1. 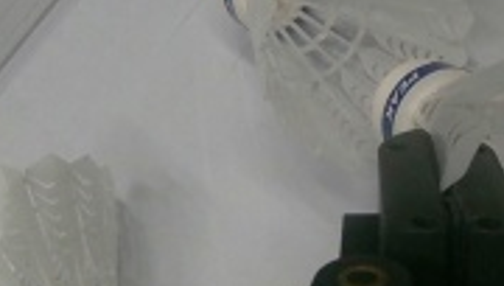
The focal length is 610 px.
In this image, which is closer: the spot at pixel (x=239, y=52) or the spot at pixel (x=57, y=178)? The spot at pixel (x=57, y=178)
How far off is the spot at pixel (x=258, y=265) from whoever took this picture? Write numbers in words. Seven inches
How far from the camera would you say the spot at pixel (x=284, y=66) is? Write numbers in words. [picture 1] Seven inches
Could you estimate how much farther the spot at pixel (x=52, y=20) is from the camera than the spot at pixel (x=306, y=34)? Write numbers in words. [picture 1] Three inches
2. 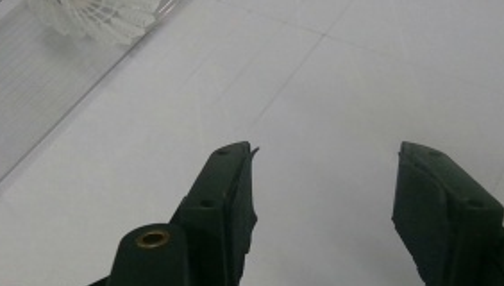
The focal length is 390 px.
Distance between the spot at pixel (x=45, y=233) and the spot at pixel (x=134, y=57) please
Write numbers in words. Five inches
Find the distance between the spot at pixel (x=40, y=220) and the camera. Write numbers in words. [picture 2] Nine inches
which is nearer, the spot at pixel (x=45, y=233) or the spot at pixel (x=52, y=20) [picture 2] The spot at pixel (x=45, y=233)
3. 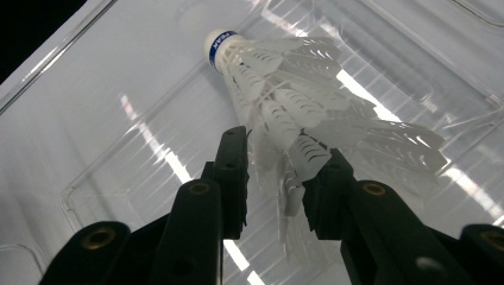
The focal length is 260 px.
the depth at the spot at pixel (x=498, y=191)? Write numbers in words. Five inches
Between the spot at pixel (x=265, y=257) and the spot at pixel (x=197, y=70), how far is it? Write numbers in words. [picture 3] Five inches
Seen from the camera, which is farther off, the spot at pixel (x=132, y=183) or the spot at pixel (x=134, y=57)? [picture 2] The spot at pixel (x=134, y=57)
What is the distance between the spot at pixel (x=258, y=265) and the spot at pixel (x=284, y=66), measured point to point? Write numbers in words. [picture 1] Two inches
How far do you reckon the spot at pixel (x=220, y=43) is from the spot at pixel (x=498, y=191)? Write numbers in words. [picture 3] Seven inches
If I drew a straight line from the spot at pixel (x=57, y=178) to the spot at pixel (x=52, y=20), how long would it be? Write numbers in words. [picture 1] Four inches
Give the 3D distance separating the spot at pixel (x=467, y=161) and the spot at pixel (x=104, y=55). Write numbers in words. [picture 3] Ten inches
